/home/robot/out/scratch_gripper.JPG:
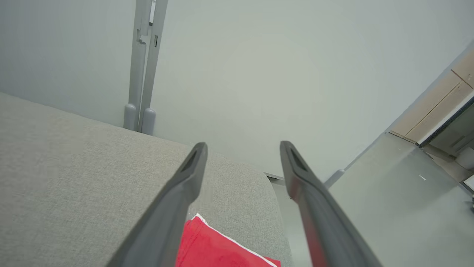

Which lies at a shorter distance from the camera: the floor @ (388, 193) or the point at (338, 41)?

That's the point at (338, 41).

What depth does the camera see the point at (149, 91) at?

Its depth is about 64.9 centimetres.

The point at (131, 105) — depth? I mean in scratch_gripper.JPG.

Maybe 66.5 centimetres.

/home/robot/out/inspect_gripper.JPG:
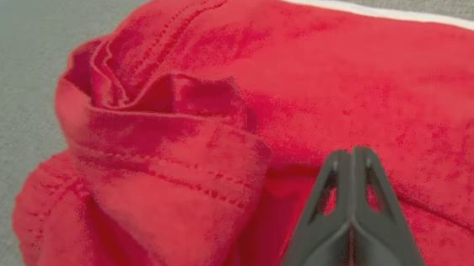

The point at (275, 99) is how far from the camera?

14.6 centimetres.

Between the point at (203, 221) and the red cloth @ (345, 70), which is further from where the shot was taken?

The red cloth @ (345, 70), it's more distant.

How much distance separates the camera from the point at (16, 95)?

The point at (16, 95) sits about 33.6 centimetres away.

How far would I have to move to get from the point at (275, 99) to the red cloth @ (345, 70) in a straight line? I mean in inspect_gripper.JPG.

~2.8 centimetres

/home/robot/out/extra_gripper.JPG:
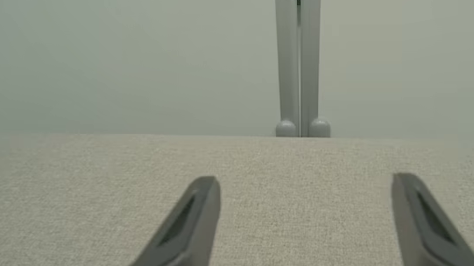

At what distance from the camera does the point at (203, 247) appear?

Looks like 9.4 centimetres.

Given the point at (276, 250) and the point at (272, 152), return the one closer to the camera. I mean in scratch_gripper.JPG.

That's the point at (276, 250).

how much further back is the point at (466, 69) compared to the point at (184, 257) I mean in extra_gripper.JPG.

About 64.0 centimetres.

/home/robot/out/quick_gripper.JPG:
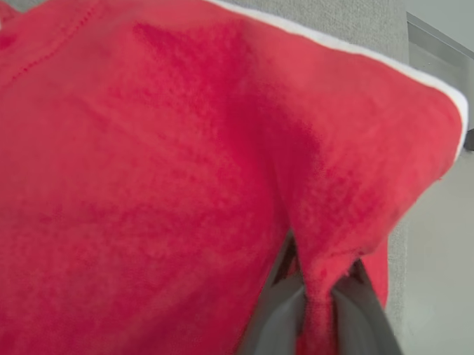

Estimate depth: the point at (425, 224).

71.8 centimetres from the camera.

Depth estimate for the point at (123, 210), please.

Looks like 11.9 centimetres.

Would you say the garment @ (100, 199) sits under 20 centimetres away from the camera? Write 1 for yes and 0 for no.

1

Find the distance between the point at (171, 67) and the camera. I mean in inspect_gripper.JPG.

Around 17.0 centimetres.

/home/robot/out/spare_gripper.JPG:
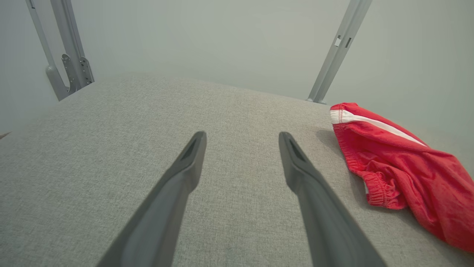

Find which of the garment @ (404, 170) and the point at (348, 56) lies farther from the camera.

The point at (348, 56) is deeper.

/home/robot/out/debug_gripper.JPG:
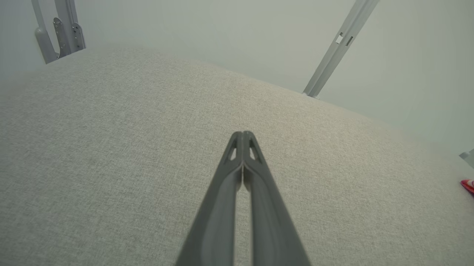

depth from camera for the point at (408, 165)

About 33.7 centimetres from the camera.

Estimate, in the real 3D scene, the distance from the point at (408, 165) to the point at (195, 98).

Best guess: 42.2 centimetres.

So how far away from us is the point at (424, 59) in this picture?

That's 66.1 centimetres.

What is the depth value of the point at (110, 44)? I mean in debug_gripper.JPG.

41.7 centimetres, roughly.

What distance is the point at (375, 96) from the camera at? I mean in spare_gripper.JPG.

The point at (375, 96) sits about 77.0 centimetres away.

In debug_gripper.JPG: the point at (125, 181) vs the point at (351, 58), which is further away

Farther: the point at (351, 58)

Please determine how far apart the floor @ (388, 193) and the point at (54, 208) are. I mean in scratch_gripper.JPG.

Close to 215.3 centimetres.

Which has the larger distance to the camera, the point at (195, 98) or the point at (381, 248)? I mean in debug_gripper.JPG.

The point at (195, 98) is further.

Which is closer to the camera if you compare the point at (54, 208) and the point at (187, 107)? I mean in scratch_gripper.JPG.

The point at (54, 208), it seems.

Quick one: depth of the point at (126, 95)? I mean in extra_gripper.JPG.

The point at (126, 95) sits about 86.6 centimetres away.

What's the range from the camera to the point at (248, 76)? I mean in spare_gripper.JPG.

Its depth is about 74.9 centimetres.

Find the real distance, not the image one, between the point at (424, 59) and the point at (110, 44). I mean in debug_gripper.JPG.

Estimated: 105.5 centimetres.

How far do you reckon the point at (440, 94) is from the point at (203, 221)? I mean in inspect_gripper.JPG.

That's roughly 8.4 centimetres.

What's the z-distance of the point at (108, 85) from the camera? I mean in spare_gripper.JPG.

37.5 centimetres from the camera.

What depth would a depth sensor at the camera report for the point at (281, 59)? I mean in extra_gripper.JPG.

The depth is 77.7 centimetres.

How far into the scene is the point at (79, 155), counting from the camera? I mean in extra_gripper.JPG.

49.8 centimetres or so.

